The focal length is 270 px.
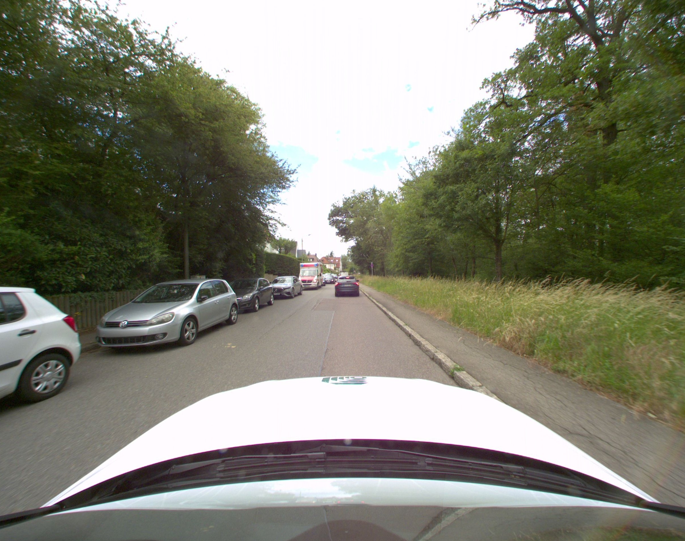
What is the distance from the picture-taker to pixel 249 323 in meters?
8.66

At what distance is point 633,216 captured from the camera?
8.41 metres

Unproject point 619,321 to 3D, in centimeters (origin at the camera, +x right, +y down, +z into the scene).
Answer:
(523, 95, 522)

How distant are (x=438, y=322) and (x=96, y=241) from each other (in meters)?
9.81

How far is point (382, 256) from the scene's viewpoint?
4261 cm

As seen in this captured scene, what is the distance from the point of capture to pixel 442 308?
9159 millimetres

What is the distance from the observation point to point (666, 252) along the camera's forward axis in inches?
361

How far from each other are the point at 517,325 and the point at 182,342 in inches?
268

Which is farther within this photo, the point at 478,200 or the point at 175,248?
the point at 175,248

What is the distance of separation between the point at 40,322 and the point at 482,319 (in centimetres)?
773

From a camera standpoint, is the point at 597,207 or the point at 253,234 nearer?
the point at 597,207

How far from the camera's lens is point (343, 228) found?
5603 centimetres

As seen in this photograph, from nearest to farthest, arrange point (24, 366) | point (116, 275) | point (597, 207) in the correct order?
point (24, 366) < point (116, 275) < point (597, 207)

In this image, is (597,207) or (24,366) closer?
(24,366)

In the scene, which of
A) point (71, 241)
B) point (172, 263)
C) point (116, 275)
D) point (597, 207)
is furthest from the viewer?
point (172, 263)

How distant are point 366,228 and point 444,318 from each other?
1452 inches

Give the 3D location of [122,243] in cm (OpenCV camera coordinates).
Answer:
(-685, -84, 849)

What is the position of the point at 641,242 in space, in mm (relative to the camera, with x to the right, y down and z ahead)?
(8938, -832, 8256)

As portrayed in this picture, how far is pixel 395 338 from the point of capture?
21.6ft

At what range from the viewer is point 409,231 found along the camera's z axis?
2567 centimetres

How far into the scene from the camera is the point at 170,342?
5721mm

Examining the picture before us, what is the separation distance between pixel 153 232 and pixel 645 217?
16.2 m

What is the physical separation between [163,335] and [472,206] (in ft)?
36.1
